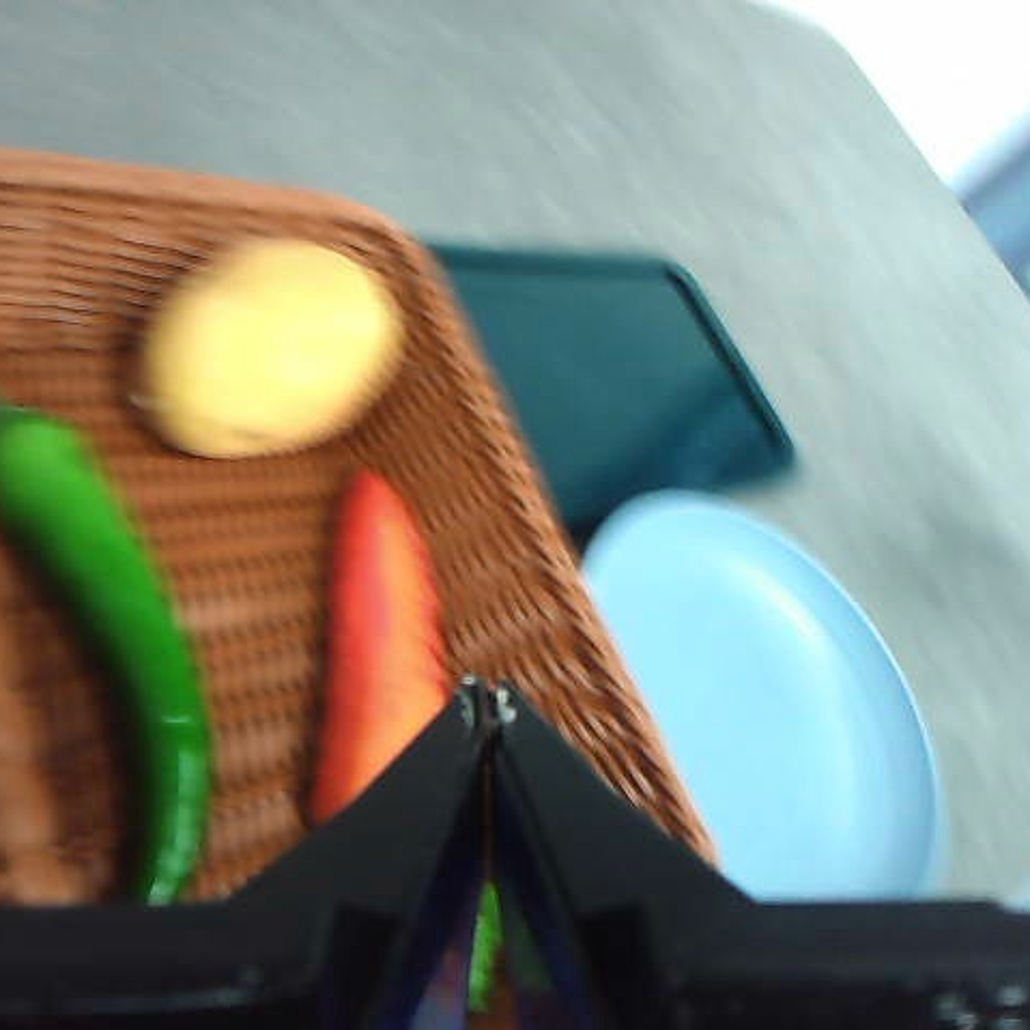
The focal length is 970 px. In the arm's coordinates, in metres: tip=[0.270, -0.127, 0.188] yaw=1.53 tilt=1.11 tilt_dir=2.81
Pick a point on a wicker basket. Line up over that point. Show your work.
Wicker basket: at (13, 267)
Spot straight below the gripper: (147, 998)
Error right in the picture ≈ -0.094 m
Error up in the picture ≈ 0.192 m
Picture right, in the arm's axes = (cos(yaw), sin(yaw)) = (cos(1.53), sin(1.53)) = (0.041, 0.999)
Picture up, in the arm's axes = (-sin(yaw), cos(yaw)) = (-0.999, 0.041)
Move = error right × picture right + error up × picture up = -0.094 × (0.041, 0.999) + 0.192 × (-0.999, 0.041) = (-0.196, -0.086) m
Goal = tip + move = (0.270, -0.127) + (-0.196, -0.086) = (0.074, -0.213) m
Distance to move = √((-0.196)² + (-0.086)²) = 0.214 m
Lined up already (within 0.02 m)? 0.214 ≥ 0.02, so no
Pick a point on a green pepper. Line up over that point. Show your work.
Green pepper: at (48, 493)
Spot straight below the gripper: (147, 998)
Error right in the picture ≈ -0.063 m
Error up in the picture ≈ 0.110 m
Picture right, in the arm's axes = (cos(yaw), sin(yaw)) = (cos(1.53), sin(1.53)) = (0.041, 0.999)
Picture up, in the arm's axes = (-sin(yaw), cos(yaw)) = (-0.999, 0.041)
Move = error right × picture right + error up × picture up = -0.063 × (0.041, 0.999) + 0.110 × (-0.999, 0.041) = (-0.112, -0.058) m
Goal = tip + move = (0.270, -0.127) + (-0.112, -0.058) = (0.158, -0.185) m
Distance to move = √((-0.112)² + (-0.058)²) = 0.126 m
Lined up already (within 0.02 m)? 0.126 ≥ 0.02, so no
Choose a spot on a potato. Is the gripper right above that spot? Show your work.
Potato: at (278, 342)
Spot straight below the gripper: (147, 998)
Error right in the picture ≈ -0.016 m (as if seen from straight overhead; perspective puts the point's pixel right of the landing spot)
Error up in the picture ≈ 0.168 m
Picture right, in the arm's axes = (cos(yaw), sin(yaw)) = (cos(1.53), sin(1.53)) = (0.041, 0.999)
Picture up, in the arm's axes = (-sin(yaw), cos(yaw)) = (-0.999, 0.041)
Move = error right × picture right + error up × picture up = -0.016 × (0.041, 0.999) + 0.168 × (-0.999, 0.041) = (-0.168, -0.009) m
Goal = tip + move = (0.270, -0.127) + (-0.168, -0.009) = (0.102, -0.136) m
Distance to move = √((-0.168)² + (-0.009)²) = 0.168 m
Lined up (within 0.02 m)? 0.168 ≥ 0.02, so no
